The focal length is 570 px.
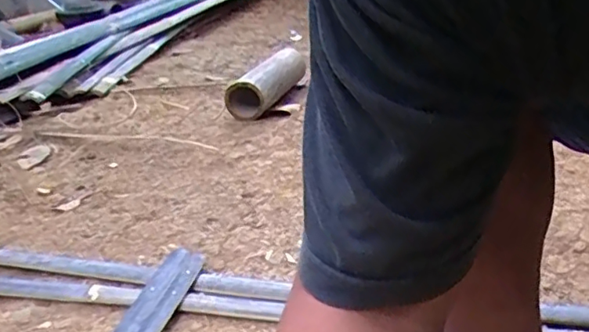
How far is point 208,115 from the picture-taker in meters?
1.284

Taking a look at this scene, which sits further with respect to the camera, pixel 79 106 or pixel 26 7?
pixel 26 7

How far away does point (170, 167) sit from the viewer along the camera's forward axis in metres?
1.042

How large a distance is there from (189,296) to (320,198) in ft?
1.456

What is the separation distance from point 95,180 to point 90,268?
0.965 feet

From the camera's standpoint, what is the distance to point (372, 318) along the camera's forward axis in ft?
0.967

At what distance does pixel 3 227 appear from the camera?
2.859 feet

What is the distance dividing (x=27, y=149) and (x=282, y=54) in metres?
0.631

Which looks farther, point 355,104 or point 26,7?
point 26,7

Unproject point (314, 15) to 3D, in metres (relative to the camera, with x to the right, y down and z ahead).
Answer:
(0.010, -0.072, 0.272)

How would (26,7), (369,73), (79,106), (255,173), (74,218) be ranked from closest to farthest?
(369,73) → (74,218) → (255,173) → (79,106) → (26,7)

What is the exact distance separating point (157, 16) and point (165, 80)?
44.6 cm

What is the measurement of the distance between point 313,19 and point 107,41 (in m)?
1.380

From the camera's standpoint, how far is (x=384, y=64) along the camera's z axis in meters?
0.248

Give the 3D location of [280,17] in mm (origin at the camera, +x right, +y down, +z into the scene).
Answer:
(-52, -567, 2179)

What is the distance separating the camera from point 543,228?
0.427m

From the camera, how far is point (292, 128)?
3.947 ft

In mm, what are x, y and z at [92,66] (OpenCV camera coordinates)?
(-503, -249, 1422)

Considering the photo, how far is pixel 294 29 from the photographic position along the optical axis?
1988mm

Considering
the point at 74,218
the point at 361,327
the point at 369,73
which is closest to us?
the point at 369,73

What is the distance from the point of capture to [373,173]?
0.263 metres

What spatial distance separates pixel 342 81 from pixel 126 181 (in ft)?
2.617
